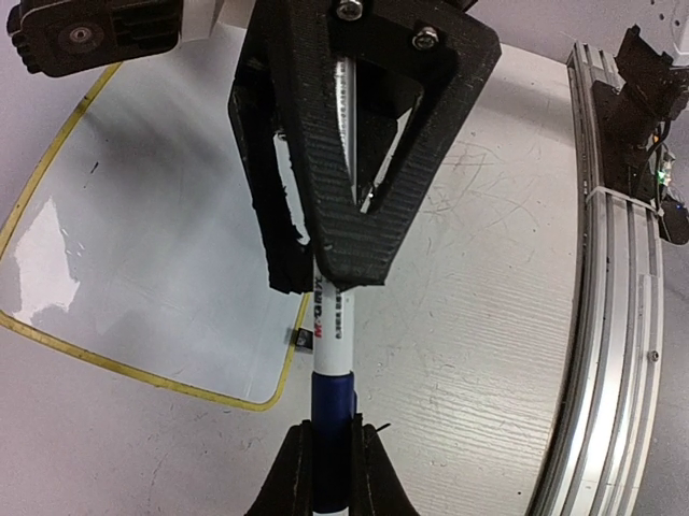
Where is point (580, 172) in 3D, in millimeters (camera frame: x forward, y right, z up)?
(349, 281, 90)

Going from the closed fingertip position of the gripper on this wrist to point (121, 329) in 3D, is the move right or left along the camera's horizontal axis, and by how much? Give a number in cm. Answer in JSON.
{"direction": "left", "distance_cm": 11.5}

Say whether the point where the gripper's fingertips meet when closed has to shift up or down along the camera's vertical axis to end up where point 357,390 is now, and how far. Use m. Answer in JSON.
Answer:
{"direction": "down", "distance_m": 0.058}

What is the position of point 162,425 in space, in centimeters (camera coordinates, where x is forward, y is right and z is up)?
(26.8, -15.0, -15.0)

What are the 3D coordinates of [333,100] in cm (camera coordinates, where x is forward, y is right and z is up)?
(7.4, 0.0, 3.2)

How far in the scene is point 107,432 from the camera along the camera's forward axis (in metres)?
0.265

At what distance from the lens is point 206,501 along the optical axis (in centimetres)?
23.9

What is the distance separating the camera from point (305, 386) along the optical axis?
279 mm

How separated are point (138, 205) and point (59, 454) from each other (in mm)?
289

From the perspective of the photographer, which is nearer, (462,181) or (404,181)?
(404,181)

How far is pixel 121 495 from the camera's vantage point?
0.239m

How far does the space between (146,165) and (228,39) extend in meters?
0.127

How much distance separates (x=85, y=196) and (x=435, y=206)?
29.0 cm

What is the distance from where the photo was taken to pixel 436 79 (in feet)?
0.293

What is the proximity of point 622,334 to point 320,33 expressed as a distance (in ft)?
1.143

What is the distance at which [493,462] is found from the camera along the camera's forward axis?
23.9 centimetres

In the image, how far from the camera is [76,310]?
0.499ft

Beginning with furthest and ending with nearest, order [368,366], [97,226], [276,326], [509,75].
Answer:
[509,75] → [368,366] → [276,326] → [97,226]

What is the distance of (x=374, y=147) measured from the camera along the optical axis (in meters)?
0.131

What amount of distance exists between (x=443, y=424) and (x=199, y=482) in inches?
8.01

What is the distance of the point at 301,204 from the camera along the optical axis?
78 millimetres

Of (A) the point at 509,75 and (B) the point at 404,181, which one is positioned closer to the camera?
(B) the point at 404,181

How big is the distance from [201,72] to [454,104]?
0.202m

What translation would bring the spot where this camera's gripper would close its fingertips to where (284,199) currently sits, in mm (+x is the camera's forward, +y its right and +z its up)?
(24, -17, 69)

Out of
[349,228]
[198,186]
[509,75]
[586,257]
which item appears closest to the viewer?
[349,228]

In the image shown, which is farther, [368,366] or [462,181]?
[462,181]

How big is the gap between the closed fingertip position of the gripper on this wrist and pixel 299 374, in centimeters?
19.7
